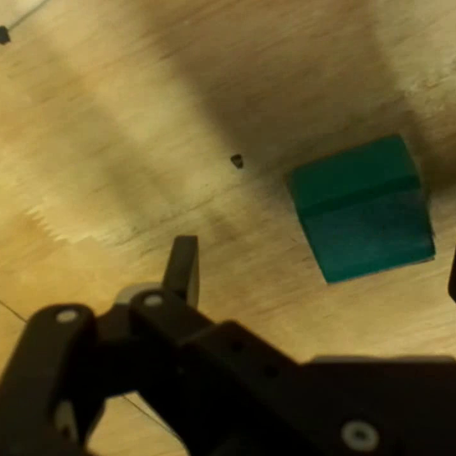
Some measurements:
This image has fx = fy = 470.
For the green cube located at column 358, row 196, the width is 3.8 centimeters.
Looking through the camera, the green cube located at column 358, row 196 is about 14.6 centimeters away.
